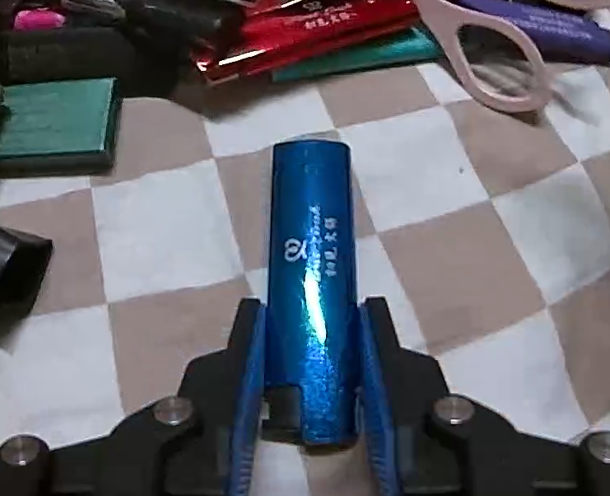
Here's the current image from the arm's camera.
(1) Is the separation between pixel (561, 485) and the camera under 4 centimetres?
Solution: no
